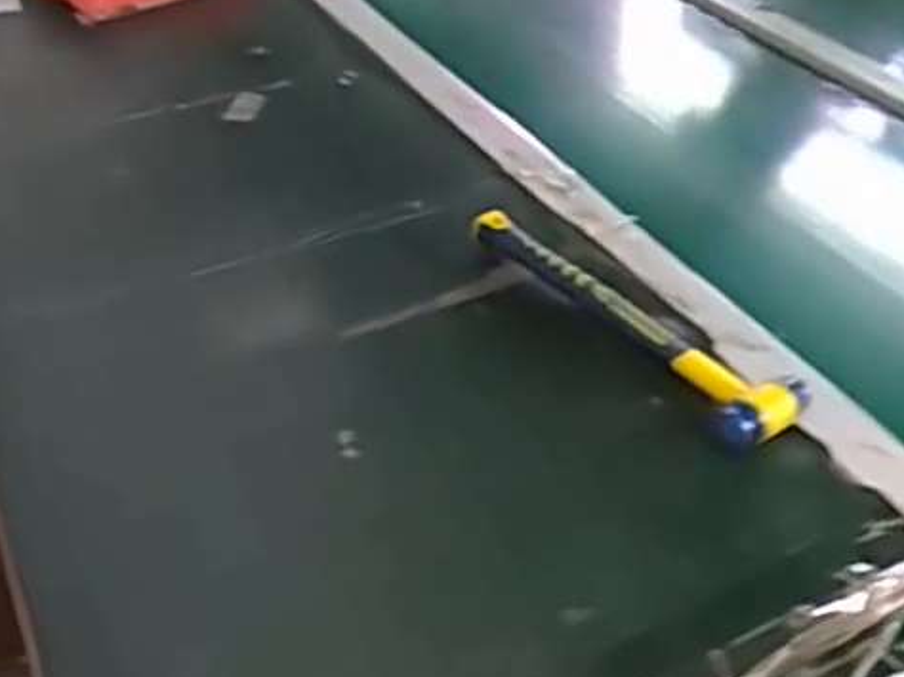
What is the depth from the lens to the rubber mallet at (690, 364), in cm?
65.8
